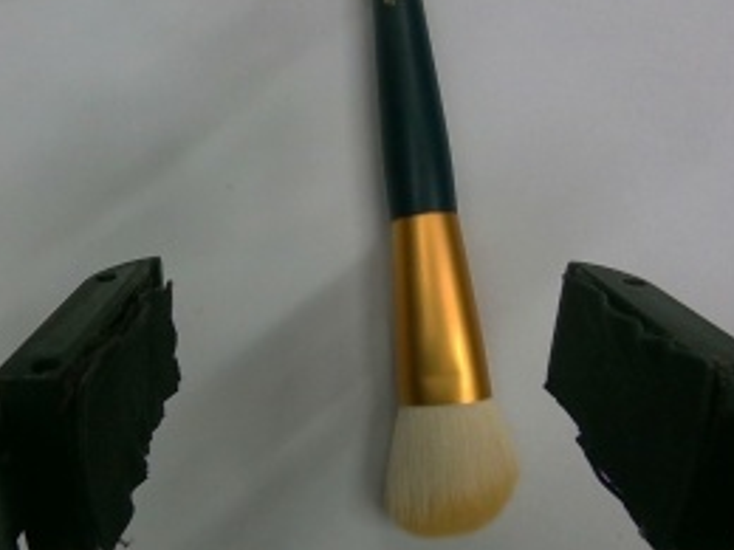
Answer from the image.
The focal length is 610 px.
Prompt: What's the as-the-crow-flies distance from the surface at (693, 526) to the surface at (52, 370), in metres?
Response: 0.08

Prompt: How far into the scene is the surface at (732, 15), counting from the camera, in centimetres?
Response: 17

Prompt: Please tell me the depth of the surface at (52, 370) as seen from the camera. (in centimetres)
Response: 7

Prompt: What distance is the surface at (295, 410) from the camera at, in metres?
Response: 0.16

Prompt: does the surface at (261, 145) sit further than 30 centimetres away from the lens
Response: no

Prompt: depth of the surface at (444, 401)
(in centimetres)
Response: 14

